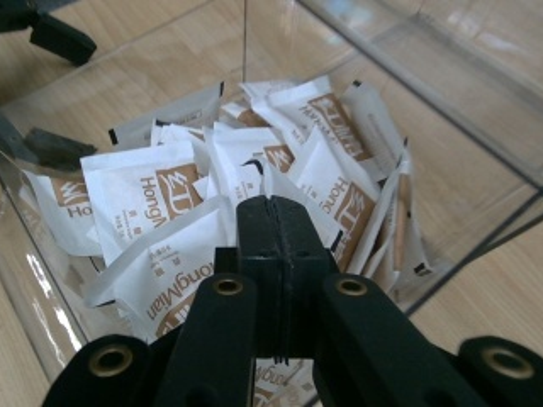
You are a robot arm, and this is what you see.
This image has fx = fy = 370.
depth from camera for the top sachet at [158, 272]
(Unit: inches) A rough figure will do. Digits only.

5

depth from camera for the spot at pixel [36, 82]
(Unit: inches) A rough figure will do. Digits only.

10

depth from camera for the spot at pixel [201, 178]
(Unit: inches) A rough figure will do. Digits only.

6

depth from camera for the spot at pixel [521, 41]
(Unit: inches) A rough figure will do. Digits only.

12

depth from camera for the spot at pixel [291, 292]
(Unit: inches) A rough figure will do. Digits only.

3

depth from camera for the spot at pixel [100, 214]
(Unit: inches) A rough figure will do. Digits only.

6

